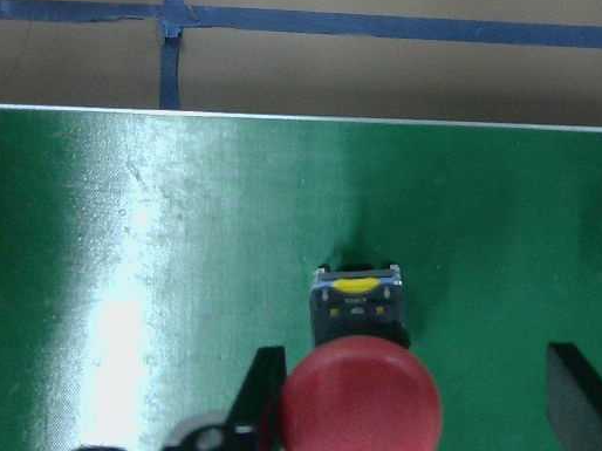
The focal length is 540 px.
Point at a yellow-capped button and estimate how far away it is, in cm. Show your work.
Position in the image: (360, 286)
Opposite edges: (332, 285), (377, 285)
Span in pixels = 377 − 332 = 45 px
Actual span ≈ 1.5 cm
Distance = focal length × actual span ÷ span in pixels = 540 × 1.5 ÷ 45 = 18.0 cm
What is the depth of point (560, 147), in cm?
19.4
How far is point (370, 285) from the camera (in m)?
0.182
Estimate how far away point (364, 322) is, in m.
0.174
